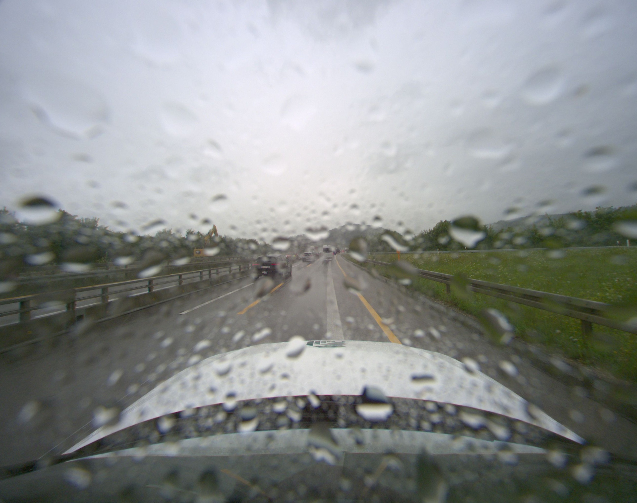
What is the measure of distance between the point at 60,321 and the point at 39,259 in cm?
3956

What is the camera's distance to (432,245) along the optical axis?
53557 mm

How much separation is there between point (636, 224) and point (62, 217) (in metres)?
74.9

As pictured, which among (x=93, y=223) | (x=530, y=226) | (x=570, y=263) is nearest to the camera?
(x=570, y=263)

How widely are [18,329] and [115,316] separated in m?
1.83

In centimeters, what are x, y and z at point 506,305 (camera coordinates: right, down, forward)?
(444, 133, 577)

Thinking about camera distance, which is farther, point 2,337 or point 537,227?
point 537,227

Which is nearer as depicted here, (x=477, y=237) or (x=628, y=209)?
(x=628, y=209)

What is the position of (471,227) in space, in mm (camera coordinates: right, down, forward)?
(28671, -4310, 46123)

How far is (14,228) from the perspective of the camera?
95.0ft

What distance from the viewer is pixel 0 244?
26.9 m

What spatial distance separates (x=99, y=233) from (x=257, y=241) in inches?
1703

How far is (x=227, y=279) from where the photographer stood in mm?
12882

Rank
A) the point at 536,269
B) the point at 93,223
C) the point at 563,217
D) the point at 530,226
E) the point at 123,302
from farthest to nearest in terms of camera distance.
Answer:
the point at 93,223
the point at 530,226
the point at 563,217
the point at 536,269
the point at 123,302

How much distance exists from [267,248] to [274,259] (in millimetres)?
690

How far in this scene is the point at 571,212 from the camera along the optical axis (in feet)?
110

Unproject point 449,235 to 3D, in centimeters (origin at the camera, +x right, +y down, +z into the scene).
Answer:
(2662, -302, 5025)

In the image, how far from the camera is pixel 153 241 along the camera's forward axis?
176 feet

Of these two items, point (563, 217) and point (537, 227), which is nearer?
point (563, 217)

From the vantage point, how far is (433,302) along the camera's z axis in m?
7.03

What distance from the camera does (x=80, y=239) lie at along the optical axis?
36048mm

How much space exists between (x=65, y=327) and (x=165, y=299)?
345 centimetres

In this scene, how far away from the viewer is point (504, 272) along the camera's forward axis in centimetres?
1270
